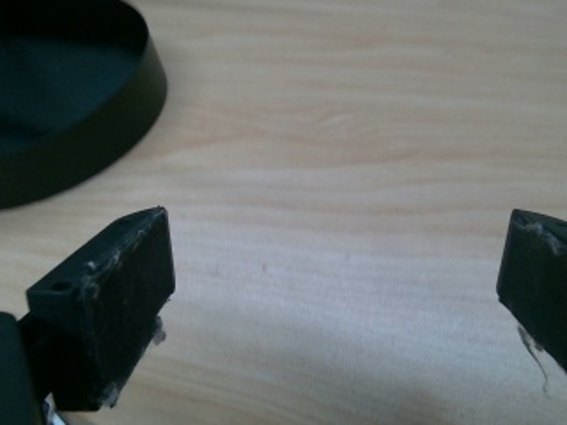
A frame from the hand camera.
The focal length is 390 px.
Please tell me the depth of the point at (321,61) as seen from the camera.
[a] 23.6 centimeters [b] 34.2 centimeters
[a] 23.6 centimeters

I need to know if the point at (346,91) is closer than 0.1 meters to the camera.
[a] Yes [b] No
[b] No

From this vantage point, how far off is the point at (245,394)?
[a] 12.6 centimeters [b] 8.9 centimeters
[a] 12.6 centimeters

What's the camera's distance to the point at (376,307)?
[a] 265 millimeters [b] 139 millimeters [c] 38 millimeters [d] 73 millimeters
[b] 139 millimeters

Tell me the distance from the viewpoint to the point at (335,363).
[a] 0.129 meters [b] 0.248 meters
[a] 0.129 meters

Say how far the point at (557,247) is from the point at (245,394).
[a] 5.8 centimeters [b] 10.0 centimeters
[b] 10.0 centimeters

